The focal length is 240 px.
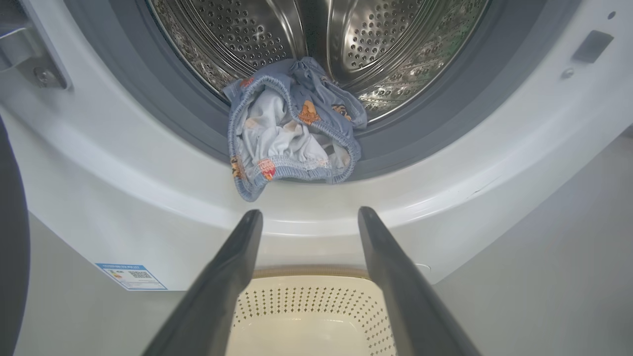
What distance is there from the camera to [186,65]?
233 millimetres

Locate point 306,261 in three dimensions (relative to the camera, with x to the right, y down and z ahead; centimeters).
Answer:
(-1.2, 12.9, 35.2)

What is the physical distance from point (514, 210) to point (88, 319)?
2.162 feet

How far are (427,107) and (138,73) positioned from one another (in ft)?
0.836

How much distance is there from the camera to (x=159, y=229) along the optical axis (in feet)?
0.889

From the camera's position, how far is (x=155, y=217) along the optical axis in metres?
0.254

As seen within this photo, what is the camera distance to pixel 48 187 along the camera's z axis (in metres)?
0.213

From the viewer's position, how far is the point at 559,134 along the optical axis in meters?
0.211

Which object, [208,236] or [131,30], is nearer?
[131,30]

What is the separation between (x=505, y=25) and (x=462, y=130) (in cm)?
8.5

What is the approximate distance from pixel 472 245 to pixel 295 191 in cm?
28.1

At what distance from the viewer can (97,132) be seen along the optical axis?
0.196 m

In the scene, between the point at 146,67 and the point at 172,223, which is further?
the point at 172,223

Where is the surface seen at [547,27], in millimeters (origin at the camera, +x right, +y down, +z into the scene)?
(157, -99, 154)

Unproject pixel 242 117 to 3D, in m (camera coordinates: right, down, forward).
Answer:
(-0.065, -0.049, 0.216)

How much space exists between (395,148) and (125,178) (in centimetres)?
25.8

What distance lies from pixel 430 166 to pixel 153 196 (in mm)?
283

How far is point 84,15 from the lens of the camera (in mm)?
137

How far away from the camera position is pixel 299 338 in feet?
1.342

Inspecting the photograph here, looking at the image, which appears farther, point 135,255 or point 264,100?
point 135,255

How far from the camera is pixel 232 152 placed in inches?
7.80
